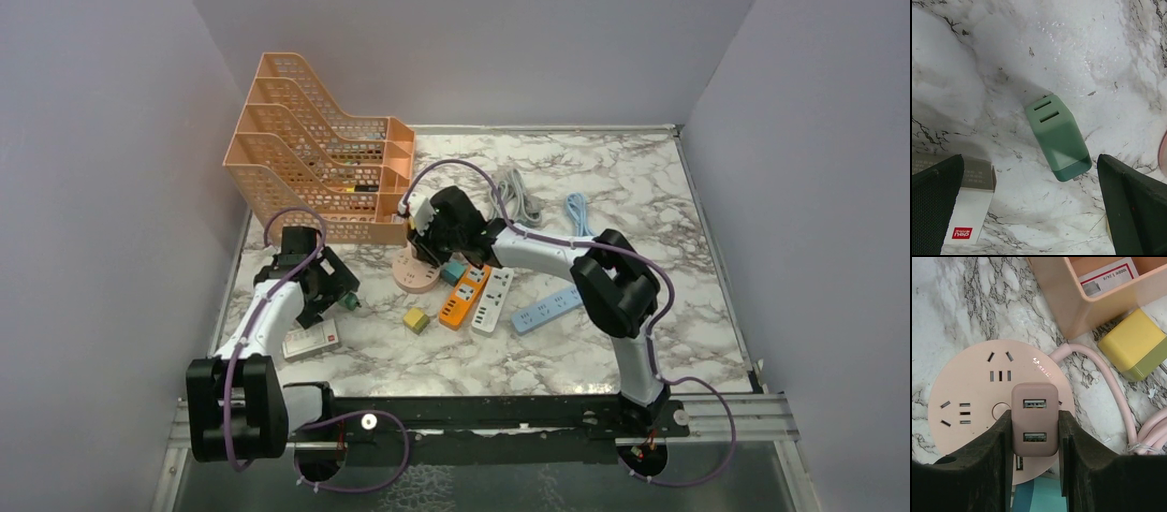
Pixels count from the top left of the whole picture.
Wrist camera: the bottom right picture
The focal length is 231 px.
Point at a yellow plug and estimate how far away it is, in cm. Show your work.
Location: (1137, 344)
Edges: (1119, 371), (1163, 333)
Apparent size = sqrt((1163 - 1119)^2 + (371 - 333)^2) = 58 px
Physical size ≈ 4.4 cm
Depth = focal length * physical size / apparent size = 231 * 4.4 / 58 = 17.5 cm
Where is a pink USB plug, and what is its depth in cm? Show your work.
Location: (1034, 416)
Edges: (1034, 383), (1034, 457)
Apparent size = 457 - 383 = 74 px
Physical size ≈ 3.9 cm
Depth = focal length * physical size / apparent size = 231 * 3.9 / 74 = 12.2 cm
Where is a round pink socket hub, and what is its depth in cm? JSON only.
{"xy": [970, 411], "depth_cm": 16.7}
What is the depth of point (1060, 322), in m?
0.19
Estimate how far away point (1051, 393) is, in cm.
12.3
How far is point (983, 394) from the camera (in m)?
0.17
